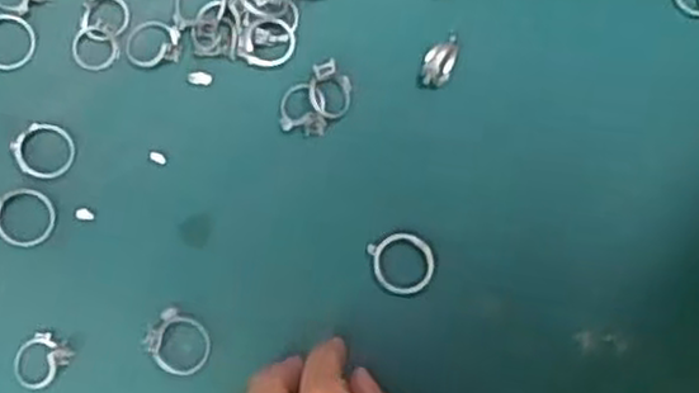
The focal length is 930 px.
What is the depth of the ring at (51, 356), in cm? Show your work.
Endpoints: (66, 340), (24, 388)
Real size ≈ 2.2 cm
Size in pixels = √((66 - 24)² + (388 - 340)²) = 64 px
Depth = focal length × real size / size in pixels = 930 × 2.2 / 64 = 32.0 cm
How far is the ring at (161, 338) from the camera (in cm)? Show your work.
Endpoints: (152, 324), (205, 365)
Real size ≈ 2.4 cm
Size in pixels = √((205 - 152)² + (365 - 324)²) = 67 px
Depth = focal length × real size / size in pixels = 930 × 2.4 / 67 = 33.3 cm
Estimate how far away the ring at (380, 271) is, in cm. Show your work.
Endpoints: (370, 263), (436, 263)
Real size ≈ 2.4 cm
Size in pixels = 436 - 370 = 66 px
Depth = focal length × real size / size in pixels = 930 × 2.4 / 66 = 33.8 cm
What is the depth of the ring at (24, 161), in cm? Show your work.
Endpoints: (9, 150), (76, 150)
Real size ≈ 2.5 cm
Size in pixels = 76 - 9 = 67 px
Depth = focal length × real size / size in pixels = 930 × 2.5 / 67 = 34.7 cm
